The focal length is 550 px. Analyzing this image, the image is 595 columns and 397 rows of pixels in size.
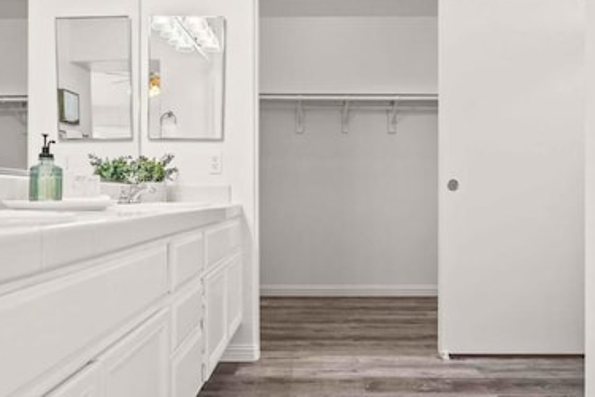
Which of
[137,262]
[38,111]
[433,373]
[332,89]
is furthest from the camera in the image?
[332,89]

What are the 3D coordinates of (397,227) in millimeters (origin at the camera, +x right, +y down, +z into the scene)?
(797, 229, 4363)

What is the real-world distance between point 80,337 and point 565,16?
284 cm

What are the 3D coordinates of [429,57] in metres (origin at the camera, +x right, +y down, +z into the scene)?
(1.01, -1.07, 4.13)

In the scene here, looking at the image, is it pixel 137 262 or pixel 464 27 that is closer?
pixel 137 262

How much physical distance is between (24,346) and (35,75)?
141 centimetres

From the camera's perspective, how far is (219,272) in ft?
7.12

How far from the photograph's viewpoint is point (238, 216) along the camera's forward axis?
274 centimetres

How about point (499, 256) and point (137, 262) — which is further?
point (499, 256)

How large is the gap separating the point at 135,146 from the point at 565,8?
2.33m

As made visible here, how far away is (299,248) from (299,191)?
455mm

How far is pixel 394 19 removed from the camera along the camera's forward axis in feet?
13.4

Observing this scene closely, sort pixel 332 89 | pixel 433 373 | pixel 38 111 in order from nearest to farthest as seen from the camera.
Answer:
pixel 38 111 < pixel 433 373 < pixel 332 89

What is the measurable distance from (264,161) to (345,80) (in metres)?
0.90

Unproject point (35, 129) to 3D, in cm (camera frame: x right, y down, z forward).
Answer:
(-89, -24, 189)

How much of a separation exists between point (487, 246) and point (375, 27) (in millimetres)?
2026

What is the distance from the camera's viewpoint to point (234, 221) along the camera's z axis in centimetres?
260

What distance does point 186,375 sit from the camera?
5.29ft

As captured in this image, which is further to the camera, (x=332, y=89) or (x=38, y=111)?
(x=332, y=89)

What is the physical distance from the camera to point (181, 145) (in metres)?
2.82

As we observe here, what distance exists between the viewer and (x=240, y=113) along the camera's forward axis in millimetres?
2797

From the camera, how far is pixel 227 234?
7.87ft

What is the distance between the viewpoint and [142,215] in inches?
49.0
